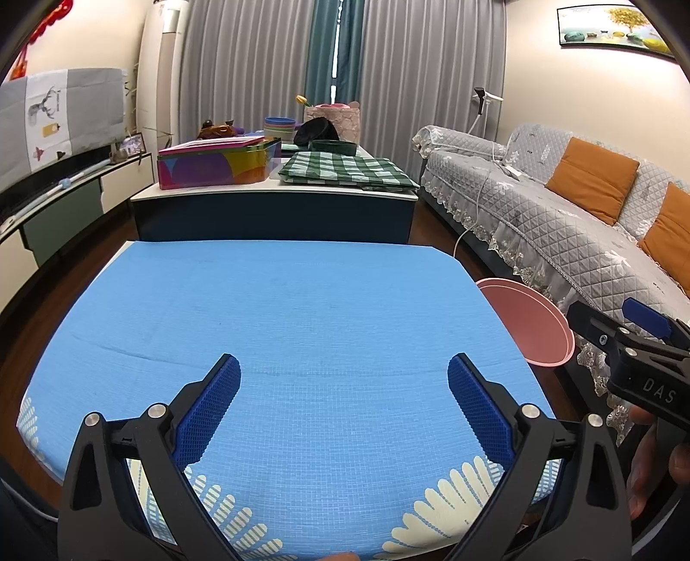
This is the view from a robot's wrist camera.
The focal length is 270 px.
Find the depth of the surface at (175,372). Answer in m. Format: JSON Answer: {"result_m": 0.232}
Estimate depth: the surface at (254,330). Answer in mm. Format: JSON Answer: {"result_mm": 300}
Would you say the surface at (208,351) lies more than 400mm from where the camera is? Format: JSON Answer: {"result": false}
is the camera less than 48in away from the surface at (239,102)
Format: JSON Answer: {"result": false}
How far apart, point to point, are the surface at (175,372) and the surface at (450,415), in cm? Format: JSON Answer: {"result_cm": 29.0}
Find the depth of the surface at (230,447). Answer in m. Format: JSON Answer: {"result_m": 0.182}
